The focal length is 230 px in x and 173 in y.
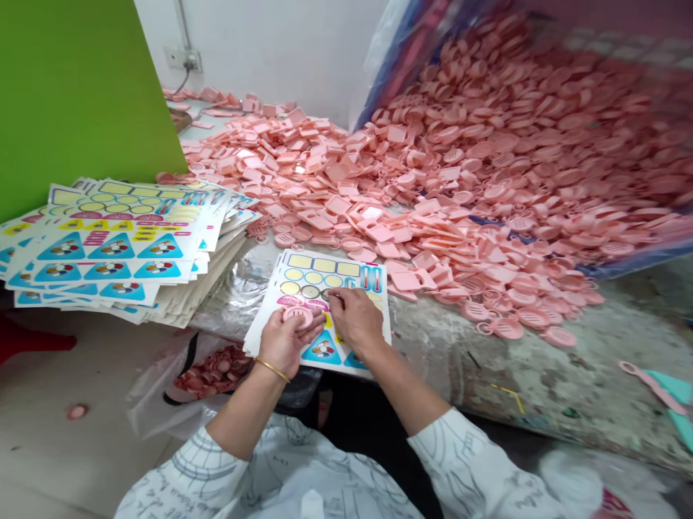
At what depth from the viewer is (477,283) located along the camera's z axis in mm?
553

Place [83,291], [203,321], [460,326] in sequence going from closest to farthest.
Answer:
[83,291] → [203,321] → [460,326]

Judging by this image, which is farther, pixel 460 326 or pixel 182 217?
pixel 460 326

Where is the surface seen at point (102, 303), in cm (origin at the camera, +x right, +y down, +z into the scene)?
(-32.5, 7.9, 24.4)

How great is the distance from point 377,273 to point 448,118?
628mm

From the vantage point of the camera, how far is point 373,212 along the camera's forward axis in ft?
1.984

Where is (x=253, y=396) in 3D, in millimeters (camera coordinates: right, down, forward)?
(-103, 204, 237)

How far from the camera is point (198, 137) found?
73.2 centimetres

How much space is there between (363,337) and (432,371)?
16.3cm

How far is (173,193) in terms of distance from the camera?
40.5 cm

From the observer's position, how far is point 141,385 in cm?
40.1

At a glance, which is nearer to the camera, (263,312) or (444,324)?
(263,312)

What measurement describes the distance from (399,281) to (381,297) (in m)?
0.066

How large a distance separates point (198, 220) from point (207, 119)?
901mm

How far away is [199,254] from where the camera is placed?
301 millimetres

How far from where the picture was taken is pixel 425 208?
26.73 inches

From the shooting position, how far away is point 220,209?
0.396 metres

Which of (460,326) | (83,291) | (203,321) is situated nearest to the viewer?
(83,291)

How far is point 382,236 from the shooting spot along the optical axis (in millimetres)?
555

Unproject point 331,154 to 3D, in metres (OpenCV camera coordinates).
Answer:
(-0.048, -0.416, 0.700)

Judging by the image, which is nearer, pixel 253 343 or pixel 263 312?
pixel 253 343

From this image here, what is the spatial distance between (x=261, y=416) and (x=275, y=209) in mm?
524

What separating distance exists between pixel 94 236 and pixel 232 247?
214 millimetres
